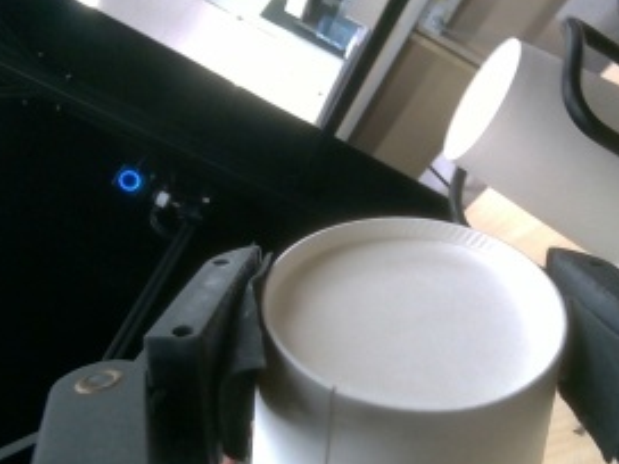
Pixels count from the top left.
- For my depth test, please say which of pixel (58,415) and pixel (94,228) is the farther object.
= pixel (94,228)
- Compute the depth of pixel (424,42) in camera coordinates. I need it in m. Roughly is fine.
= 1.6
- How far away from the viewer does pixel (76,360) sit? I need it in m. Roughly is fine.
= 1.4
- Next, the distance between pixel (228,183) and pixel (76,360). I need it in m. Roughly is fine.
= 0.6
